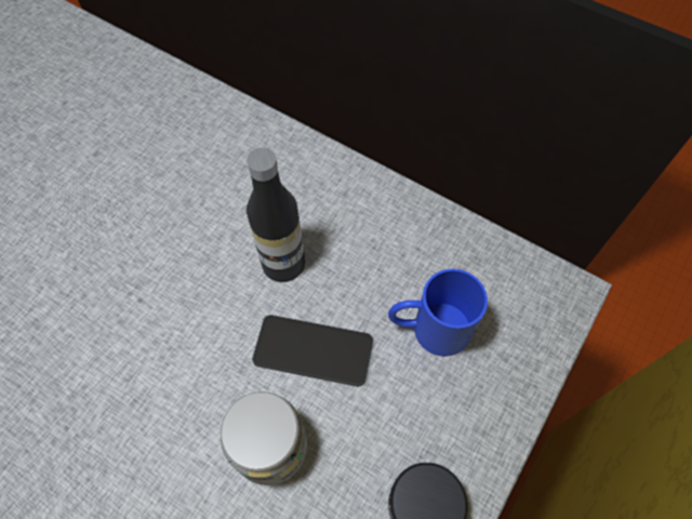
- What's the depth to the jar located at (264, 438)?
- Depth: 604 mm.
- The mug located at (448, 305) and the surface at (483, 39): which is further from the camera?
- The surface at (483, 39), I'd say.
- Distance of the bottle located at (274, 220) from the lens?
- Depth: 660 mm.
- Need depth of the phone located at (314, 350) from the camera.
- The depth is 739 mm.
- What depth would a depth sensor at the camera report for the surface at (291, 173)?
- Around 875 mm.
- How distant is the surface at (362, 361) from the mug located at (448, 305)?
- I'd say 137 mm.
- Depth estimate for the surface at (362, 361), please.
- Depth: 732 mm.
